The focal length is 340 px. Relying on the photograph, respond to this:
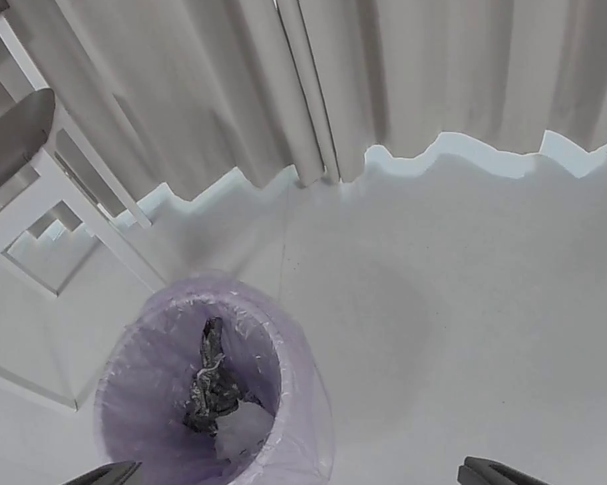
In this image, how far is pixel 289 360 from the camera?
0.304 metres

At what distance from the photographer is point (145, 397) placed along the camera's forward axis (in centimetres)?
35.9

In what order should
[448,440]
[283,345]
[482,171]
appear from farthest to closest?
[482,171] > [448,440] > [283,345]

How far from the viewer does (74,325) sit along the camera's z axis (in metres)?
0.724

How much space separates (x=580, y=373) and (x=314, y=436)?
1.409 feet

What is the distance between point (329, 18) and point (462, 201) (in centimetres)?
43.2

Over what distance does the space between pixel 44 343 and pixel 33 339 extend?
2.19 inches

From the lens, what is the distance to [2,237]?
358mm

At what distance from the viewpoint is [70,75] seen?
0.659 m

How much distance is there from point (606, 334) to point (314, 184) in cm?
66.9

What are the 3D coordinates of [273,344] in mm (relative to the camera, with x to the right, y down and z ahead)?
(-29, 98, 323)

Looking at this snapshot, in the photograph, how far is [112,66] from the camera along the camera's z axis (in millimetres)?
594

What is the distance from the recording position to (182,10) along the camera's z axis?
0.521 metres

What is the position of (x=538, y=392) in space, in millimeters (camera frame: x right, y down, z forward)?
(353, 211, 420)

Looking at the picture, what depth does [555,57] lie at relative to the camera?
1.703 feet

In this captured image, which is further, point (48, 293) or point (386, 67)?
point (48, 293)

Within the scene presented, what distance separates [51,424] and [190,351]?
49.4cm

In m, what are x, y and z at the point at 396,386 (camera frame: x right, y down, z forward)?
(0.143, 0.215, 0.483)

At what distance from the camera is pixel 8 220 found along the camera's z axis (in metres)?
0.355

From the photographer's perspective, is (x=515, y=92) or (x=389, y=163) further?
(x=389, y=163)

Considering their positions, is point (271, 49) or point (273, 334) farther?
point (271, 49)

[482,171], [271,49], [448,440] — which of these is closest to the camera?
[448,440]

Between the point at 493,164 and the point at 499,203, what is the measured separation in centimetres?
13.2
